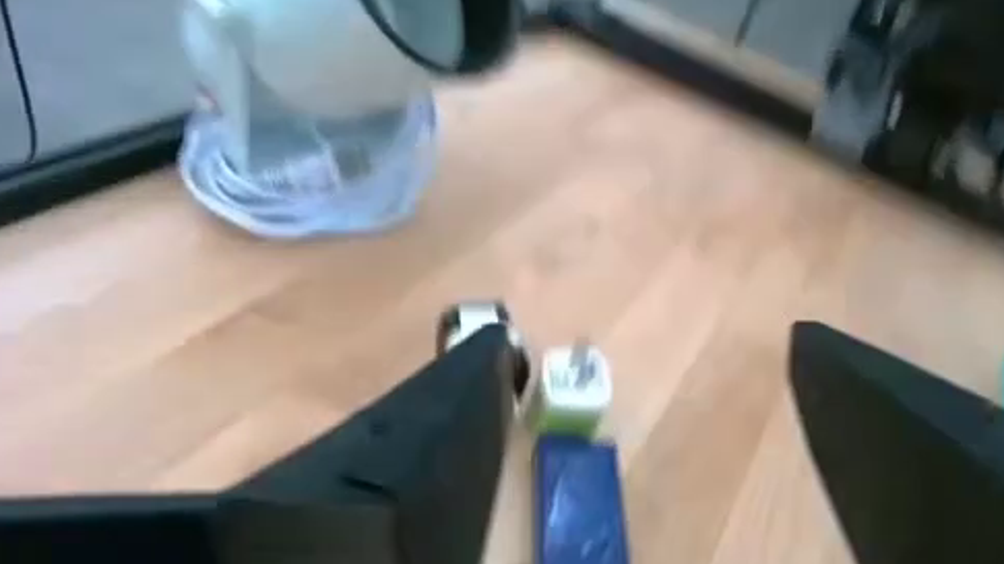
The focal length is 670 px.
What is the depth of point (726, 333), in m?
0.390
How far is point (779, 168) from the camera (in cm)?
57.7
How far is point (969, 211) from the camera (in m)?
0.574
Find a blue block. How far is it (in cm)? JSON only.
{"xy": [583, 562], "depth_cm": 24.4}
